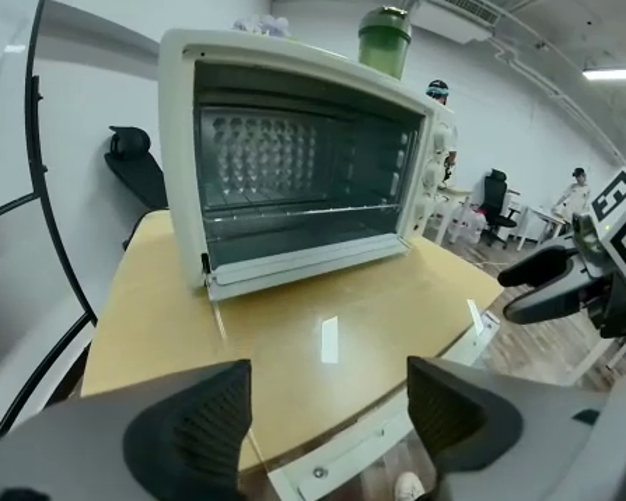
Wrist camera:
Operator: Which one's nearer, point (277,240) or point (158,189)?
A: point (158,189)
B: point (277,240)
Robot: B
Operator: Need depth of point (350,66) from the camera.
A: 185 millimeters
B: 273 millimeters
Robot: A
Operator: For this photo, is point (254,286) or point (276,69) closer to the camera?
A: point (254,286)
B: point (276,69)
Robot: B
